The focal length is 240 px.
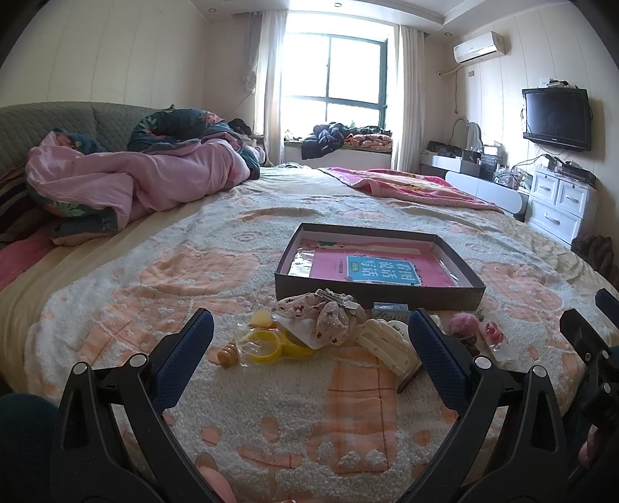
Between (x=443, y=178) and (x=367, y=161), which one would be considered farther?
(x=367, y=161)

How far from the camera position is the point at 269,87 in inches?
89.87

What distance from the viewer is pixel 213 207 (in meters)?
0.697

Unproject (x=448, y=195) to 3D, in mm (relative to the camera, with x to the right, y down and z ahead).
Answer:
(682, -249, 1007)

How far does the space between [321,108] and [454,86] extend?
6.536ft

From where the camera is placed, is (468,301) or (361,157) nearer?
(468,301)

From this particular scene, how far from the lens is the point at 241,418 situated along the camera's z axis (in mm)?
151

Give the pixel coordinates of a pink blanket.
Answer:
(406, 185)

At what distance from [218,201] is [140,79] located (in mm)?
1691

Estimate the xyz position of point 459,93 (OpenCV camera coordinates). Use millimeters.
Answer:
(2008, -2052, 2217)

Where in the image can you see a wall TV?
[557,118]

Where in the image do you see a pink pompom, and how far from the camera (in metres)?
(462, 325), 0.213 metres

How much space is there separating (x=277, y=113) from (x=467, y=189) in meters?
2.219

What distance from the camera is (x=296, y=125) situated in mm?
3028

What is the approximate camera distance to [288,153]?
282.5cm

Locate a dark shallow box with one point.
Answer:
(377, 296)

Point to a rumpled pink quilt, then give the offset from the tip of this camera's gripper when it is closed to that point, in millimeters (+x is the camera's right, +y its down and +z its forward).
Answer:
(127, 182), offset (-556, -233, 427)

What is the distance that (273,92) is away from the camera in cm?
231.6

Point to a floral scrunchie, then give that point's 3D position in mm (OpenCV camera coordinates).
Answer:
(329, 319), at (19, 65, 208)

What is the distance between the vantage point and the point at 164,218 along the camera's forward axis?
619 millimetres

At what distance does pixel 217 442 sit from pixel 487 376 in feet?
0.605

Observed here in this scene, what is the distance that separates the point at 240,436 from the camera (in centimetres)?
13.5

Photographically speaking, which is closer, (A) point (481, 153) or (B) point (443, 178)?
(A) point (481, 153)
